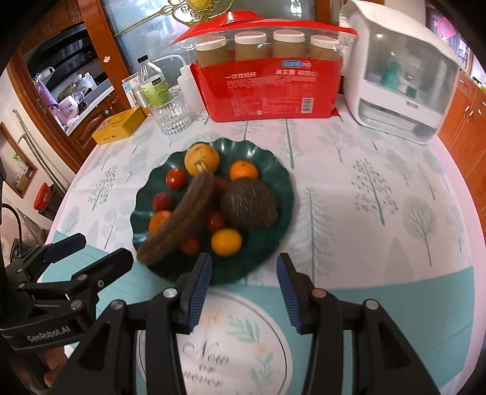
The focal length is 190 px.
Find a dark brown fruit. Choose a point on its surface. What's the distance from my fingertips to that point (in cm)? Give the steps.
Where the fingertips would meet: pixel (245, 260), depth ≈ 12.9 cm
Dark brown fruit: pixel (248, 204), depth ≈ 20.1 cm
Forward = object depth − fingertip depth = 20.1 − 12.9 = 7.2 cm
Right of the fingertips ≈ 0.4 cm
Down from the fingertips ≈ -4.1 cm
Distance = √(forward² + right² + down²) = √(7.2² + 0.4² + (-4.1)²) = 8.3 cm
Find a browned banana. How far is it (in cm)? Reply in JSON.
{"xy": [186, 221], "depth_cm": 19.4}
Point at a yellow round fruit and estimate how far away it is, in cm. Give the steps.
Location: (227, 240)
Edges: (211, 242), (242, 242)
Size in the image = 242 − 211 = 31 px
Physical size ≈ 3.6 cm
Distance from the camera = focal length × physical size ÷ size in the image = 190 × 3.6 ÷ 31 = 22.1 cm
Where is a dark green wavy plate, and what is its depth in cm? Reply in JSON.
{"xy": [260, 243], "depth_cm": 22.0}
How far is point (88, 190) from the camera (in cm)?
35.0
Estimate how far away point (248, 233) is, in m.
0.236
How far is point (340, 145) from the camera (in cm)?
30.2
